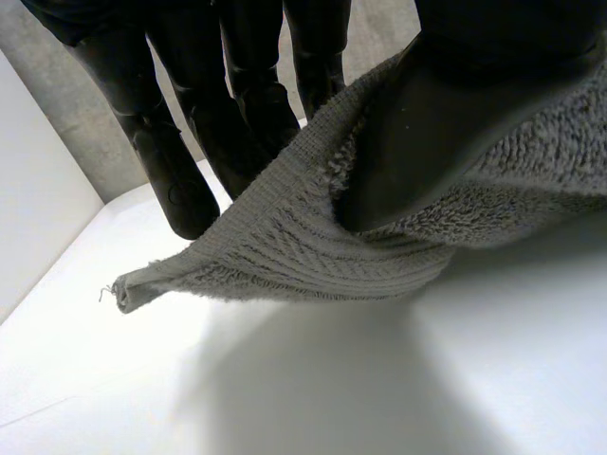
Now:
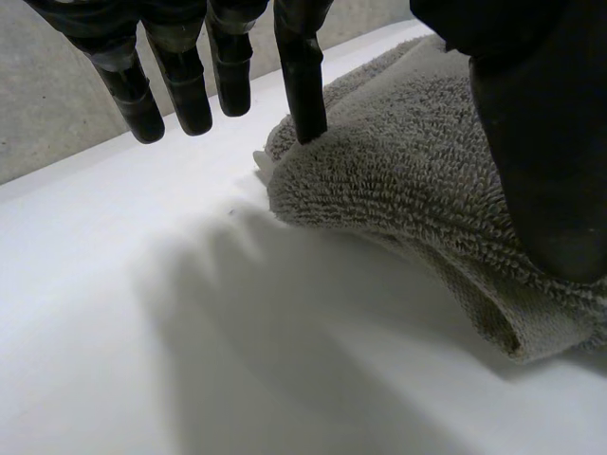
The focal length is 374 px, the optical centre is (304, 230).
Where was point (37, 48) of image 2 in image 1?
out of view
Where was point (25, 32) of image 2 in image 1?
out of view
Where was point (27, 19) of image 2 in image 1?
out of view
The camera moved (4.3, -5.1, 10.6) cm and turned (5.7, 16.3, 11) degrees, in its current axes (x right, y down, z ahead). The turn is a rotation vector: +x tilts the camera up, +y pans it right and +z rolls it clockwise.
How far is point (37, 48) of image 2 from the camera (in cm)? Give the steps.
Same point in image 1: out of view, so can't triangulate
Estimated depth ≈ 49.0 cm
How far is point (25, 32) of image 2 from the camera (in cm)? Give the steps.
Same point in image 1: out of view, so can't triangulate
Estimated depth ≈ 48.0 cm
